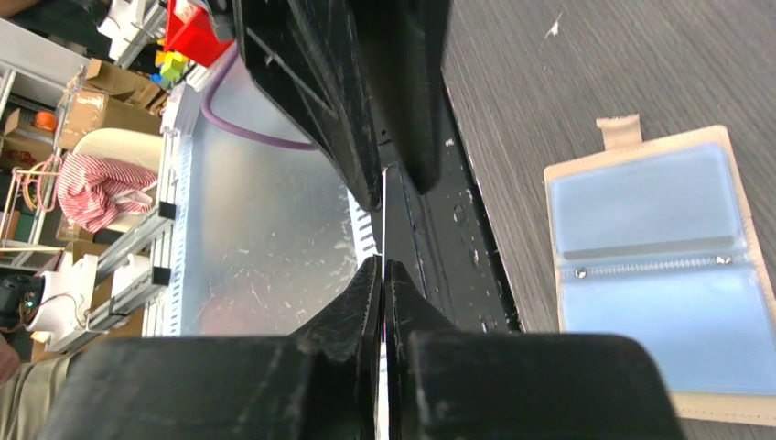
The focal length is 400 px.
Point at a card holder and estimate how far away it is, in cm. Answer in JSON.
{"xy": [661, 275], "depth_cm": 22.4}
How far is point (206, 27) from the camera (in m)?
0.656
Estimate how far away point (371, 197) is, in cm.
14.2
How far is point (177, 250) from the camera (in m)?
0.628
